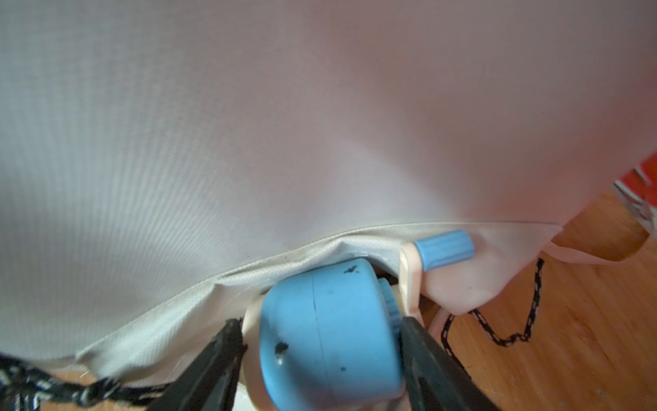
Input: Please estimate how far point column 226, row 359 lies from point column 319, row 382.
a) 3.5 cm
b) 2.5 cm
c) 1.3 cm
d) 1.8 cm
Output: a
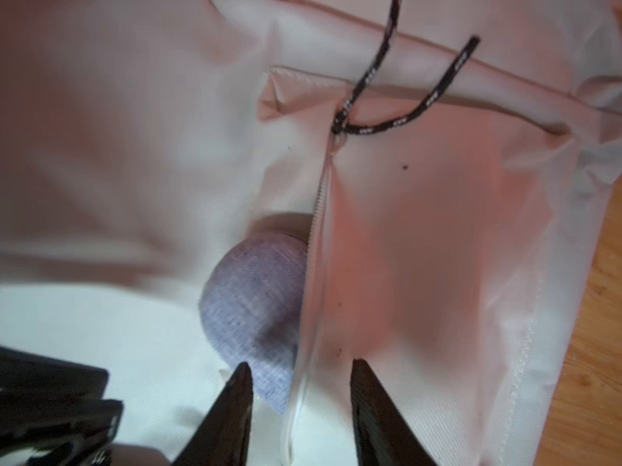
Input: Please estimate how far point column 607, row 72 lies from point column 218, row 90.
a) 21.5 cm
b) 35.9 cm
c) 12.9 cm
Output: a
